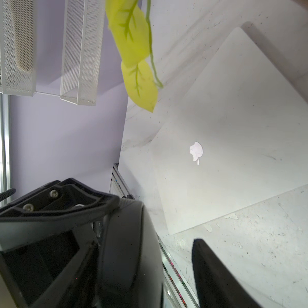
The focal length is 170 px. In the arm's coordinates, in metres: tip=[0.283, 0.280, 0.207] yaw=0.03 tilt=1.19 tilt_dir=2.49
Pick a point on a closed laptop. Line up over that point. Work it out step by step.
Closed laptop: at (245, 138)
Going straight down, the gripper lands at: (307, 217)
Offset right in the picture ≈ -0.048 m
Offset up in the picture ≈ 0.087 m
Picture right, in the arm's axes = (cos(yaw), sin(yaw)) = (cos(0.03), sin(0.03)) = (1.000, 0.030)
Picture up, in the arm's axes = (-sin(yaw), cos(yaw)) = (-0.030, 1.000)
Move = offset right * picture right + offset up * picture up = -0.048 * (1.000, 0.030) + 0.087 * (-0.030, 1.000) = (-0.051, 0.086) m
New position = tip + move = (0.283, 0.280) + (-0.051, 0.086) = (0.232, 0.366) m
Length of the move = sqrt((-0.051)^2 + 0.086^2) = 0.100 m
Already lined up (within 0.02 m)? 0.100 >= 0.02, so no
